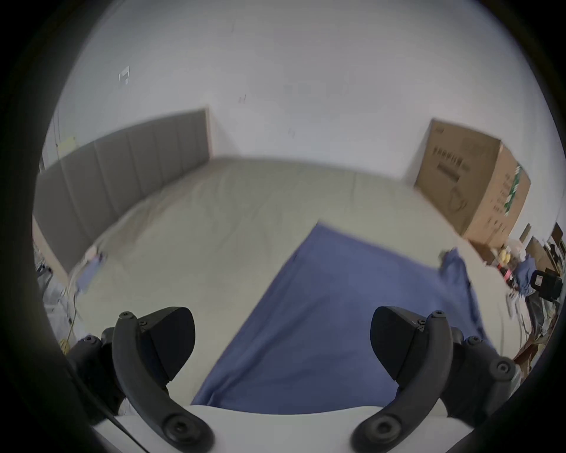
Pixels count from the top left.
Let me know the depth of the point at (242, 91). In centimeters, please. 82.4
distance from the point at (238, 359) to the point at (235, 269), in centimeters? 19.2
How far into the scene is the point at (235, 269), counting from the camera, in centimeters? 35.6
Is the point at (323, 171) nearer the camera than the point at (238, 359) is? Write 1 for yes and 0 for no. 0
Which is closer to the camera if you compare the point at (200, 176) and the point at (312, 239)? point at (312, 239)
